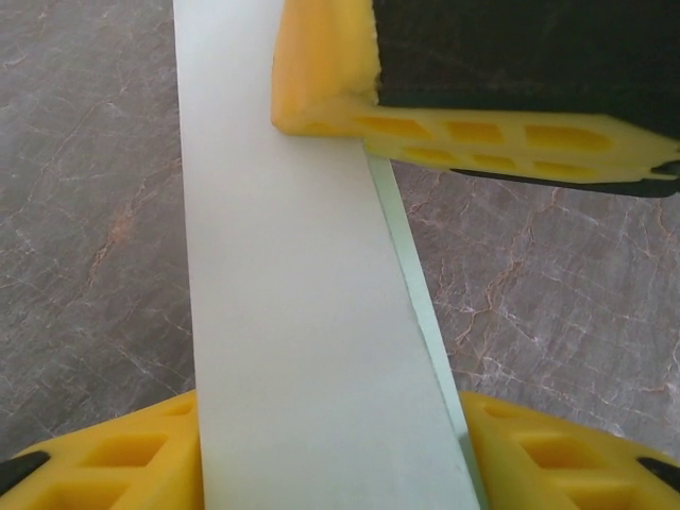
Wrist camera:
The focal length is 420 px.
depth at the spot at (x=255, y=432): 0.066 m
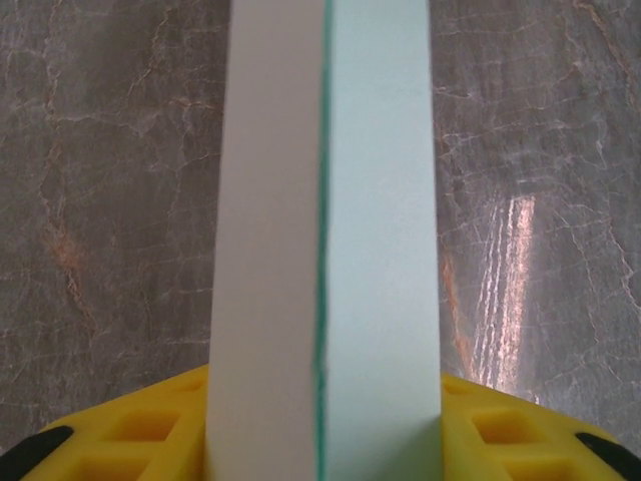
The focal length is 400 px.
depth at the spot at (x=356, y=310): 0.061 m
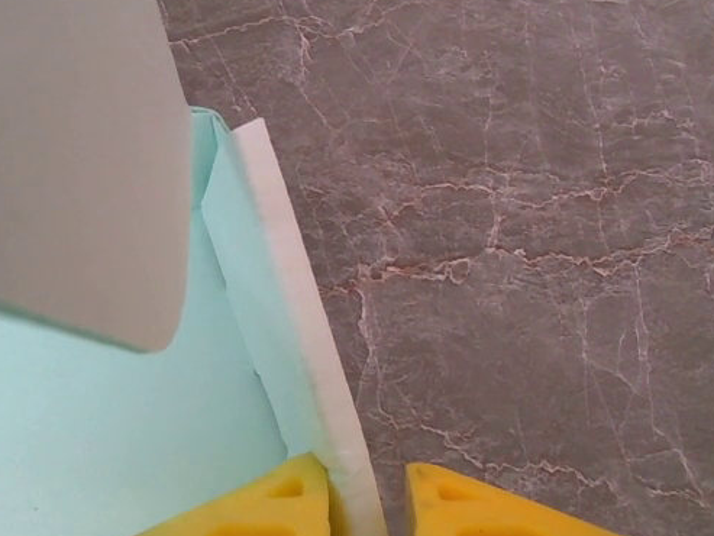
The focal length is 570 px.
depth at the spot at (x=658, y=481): 0.131 m
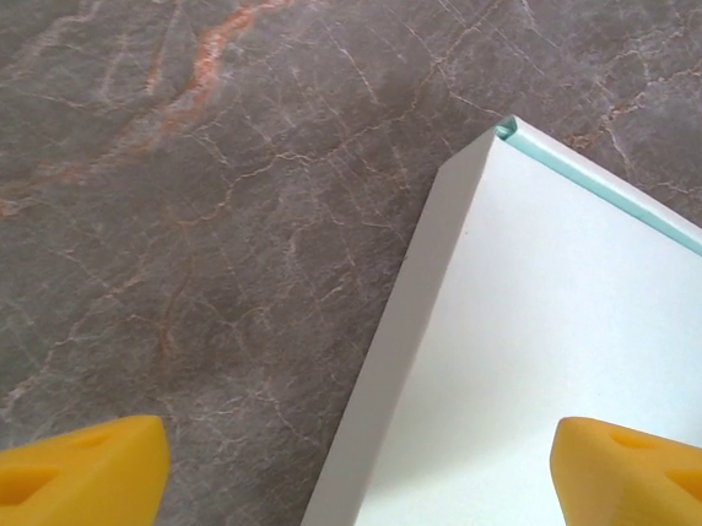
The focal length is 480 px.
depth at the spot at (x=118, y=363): 0.135 m
